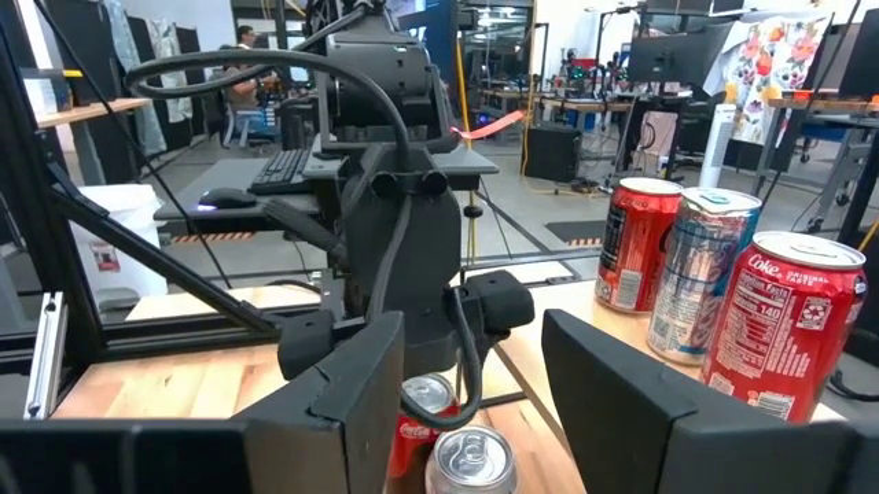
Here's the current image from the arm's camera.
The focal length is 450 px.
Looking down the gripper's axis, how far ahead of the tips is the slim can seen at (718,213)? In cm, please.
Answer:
20.6 centimetres.
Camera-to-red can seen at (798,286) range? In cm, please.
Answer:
24.9 centimetres.
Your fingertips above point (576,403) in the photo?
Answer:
Yes.
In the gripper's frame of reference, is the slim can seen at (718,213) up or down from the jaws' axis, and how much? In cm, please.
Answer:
Down by 3.1 centimetres.
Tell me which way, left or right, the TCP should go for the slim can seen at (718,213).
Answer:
Right.
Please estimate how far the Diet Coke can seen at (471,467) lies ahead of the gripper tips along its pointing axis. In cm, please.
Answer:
13.1 centimetres.
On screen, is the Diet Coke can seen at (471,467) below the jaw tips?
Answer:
Yes.
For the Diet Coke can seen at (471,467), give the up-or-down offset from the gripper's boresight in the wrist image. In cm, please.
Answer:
Down by 18.5 centimetres.
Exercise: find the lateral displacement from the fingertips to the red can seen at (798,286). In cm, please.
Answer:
Right by 19.4 centimetres.
